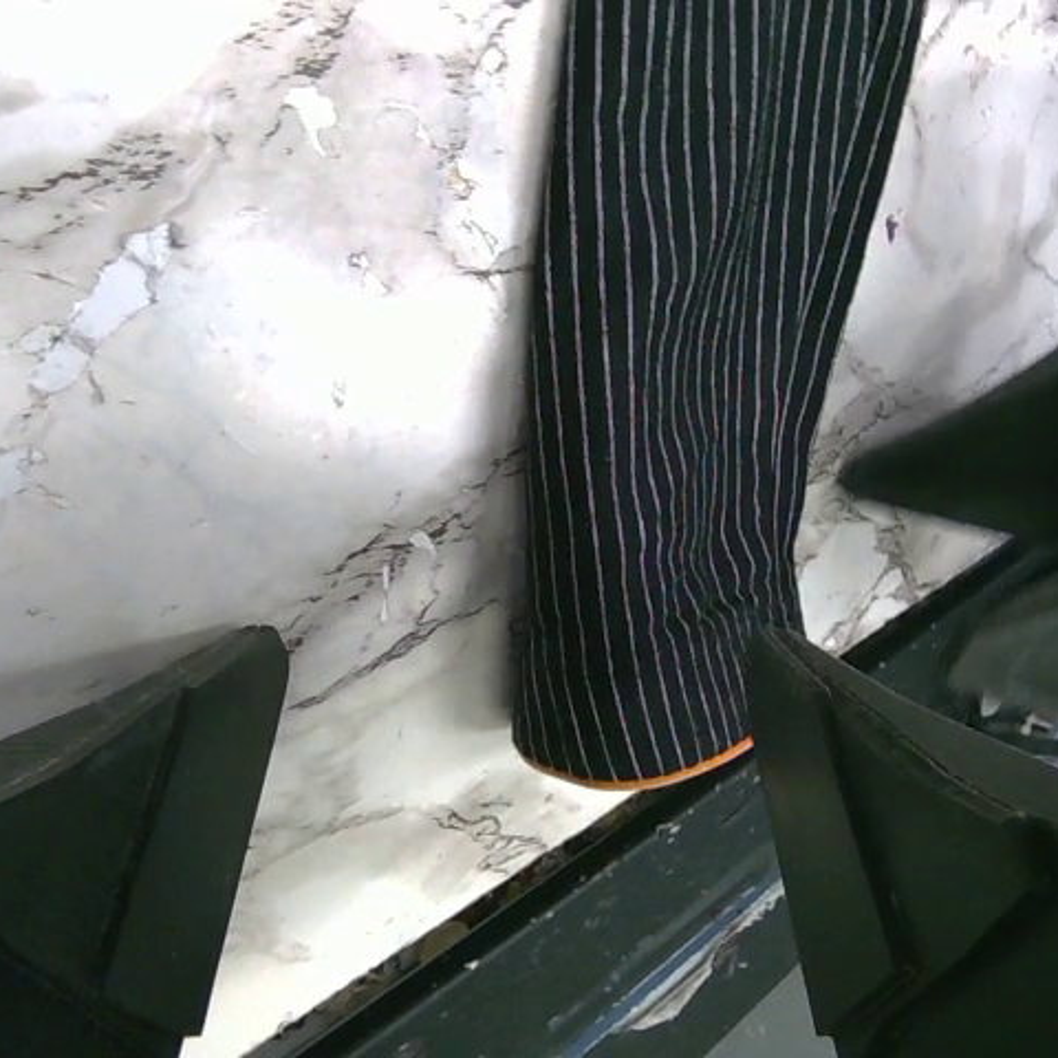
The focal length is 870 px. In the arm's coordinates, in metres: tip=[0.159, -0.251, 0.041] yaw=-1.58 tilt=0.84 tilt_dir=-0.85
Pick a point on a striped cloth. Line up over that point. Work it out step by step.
Striped cloth: pixel (715, 175)
Going straight down, the gripper lands at: (413, 592)
Gap right in the image ≈ 0.068 m
Gap up in the image ≈ 0.079 m
Image right, in the arm's axes = (cos(yaw), sin(yaw)) = (cos(-1.58), sin(-1.58)) = (-0.009, -1.000)
Image up, in the arm's axes = (-sin(yaw), cos(yaw)) = (1.000, -0.009)
Move = gap right * image right + gap up * image up = 0.068 * (-0.009, -1.000) + 0.079 * (1.000, -0.009) = (0.078, -0.069) m
Target = tip + move = (0.159, -0.251) + (0.078, -0.069) = (0.237, -0.320) m
Distance to move = sqrt(0.078^2 + (-0.069)^2) = 0.104 m
Lined up before the move (within 0.02 m)? 0.104 >= 0.02, so no
